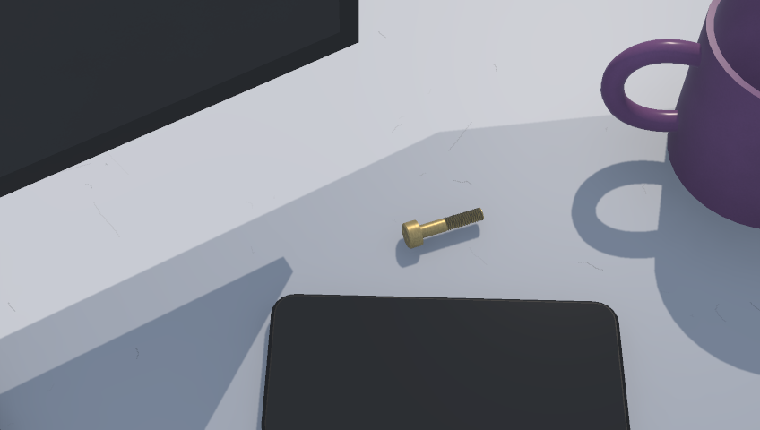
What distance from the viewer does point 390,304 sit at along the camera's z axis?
478 mm

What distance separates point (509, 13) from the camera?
584mm

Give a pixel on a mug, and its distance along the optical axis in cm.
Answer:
[705,107], 48.5 cm

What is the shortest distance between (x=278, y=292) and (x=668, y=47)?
0.622ft

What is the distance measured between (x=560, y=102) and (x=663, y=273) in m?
0.101

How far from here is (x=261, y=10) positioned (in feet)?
1.405

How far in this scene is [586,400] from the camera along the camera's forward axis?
0.454 meters

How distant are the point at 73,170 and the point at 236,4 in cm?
14.7

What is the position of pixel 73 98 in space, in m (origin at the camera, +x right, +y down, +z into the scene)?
(-0.107, -0.041, 0.410)

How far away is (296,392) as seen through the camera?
455 mm

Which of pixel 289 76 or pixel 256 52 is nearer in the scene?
pixel 256 52

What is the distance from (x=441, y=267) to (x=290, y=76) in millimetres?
127

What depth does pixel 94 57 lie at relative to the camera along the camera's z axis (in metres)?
0.401

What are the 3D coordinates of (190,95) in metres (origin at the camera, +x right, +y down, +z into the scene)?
(-0.071, -0.045, 0.442)

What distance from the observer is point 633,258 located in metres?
0.502

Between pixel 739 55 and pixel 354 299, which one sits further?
pixel 739 55

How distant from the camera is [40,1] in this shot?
37.1cm
